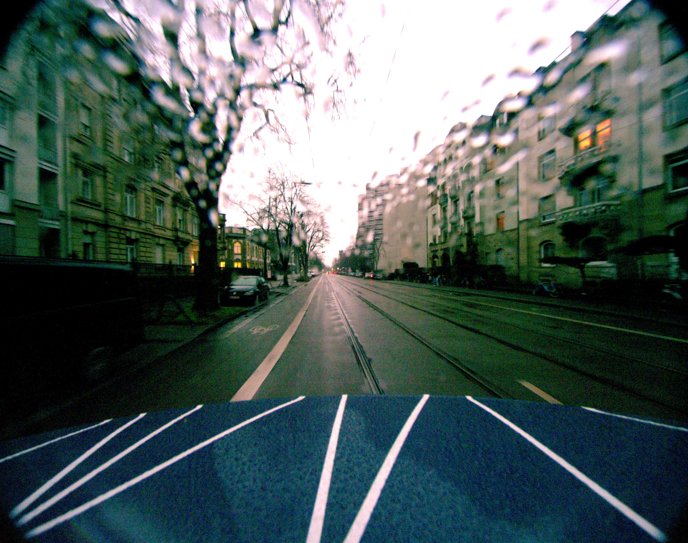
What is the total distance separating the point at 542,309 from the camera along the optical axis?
10.7 metres

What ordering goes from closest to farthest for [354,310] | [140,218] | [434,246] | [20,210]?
1. [354,310]
2. [20,210]
3. [140,218]
4. [434,246]

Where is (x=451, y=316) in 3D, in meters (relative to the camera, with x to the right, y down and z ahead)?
(3.85, 1.51, 8.73)

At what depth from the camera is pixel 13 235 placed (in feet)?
36.5

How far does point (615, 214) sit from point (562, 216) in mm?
2831

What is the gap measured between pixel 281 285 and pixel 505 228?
25.7 meters

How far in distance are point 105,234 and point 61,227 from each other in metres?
2.61

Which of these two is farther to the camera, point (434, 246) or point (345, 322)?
point (434, 246)

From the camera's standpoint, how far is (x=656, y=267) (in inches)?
426

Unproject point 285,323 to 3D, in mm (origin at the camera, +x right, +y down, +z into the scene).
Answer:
(-2038, 1653, 8192)

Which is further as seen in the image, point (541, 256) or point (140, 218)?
point (541, 256)

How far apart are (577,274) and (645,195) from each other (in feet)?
18.0

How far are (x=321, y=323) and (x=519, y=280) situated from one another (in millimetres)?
21902

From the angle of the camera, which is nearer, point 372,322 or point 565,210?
point 372,322

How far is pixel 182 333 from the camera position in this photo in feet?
21.9

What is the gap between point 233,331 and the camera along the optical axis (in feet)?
24.1

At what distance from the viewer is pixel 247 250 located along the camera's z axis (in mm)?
44133

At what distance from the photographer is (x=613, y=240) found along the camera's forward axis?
1437cm

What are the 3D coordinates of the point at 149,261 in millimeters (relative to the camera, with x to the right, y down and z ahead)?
(-15710, -1053, 19394)

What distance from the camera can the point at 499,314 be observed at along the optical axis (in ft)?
30.0

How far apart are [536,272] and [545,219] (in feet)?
14.4

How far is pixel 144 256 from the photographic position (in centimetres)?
1882

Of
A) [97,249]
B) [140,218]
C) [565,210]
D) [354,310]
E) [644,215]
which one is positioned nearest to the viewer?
[354,310]
